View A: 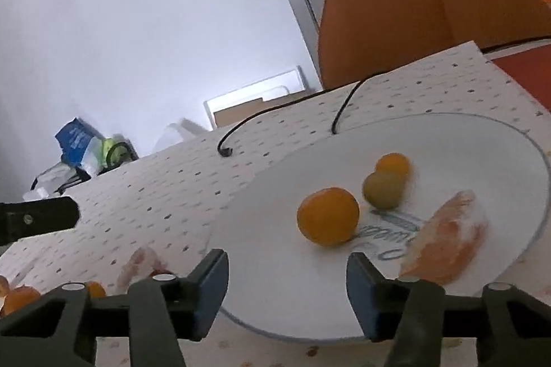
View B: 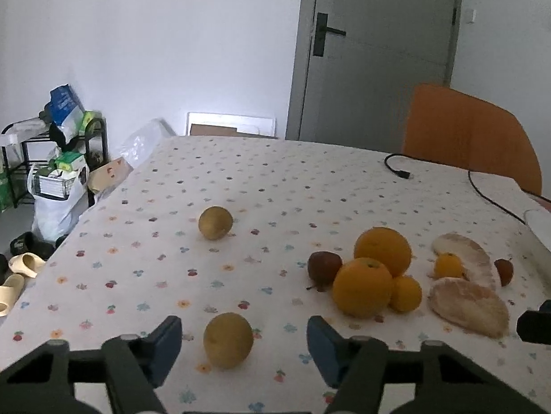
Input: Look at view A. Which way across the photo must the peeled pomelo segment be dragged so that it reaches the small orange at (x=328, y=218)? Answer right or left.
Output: Left
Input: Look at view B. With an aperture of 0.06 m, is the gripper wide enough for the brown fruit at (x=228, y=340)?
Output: Yes
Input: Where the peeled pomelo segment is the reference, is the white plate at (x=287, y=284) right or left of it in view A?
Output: Left
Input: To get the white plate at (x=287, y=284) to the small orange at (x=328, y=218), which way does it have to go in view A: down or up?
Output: Up
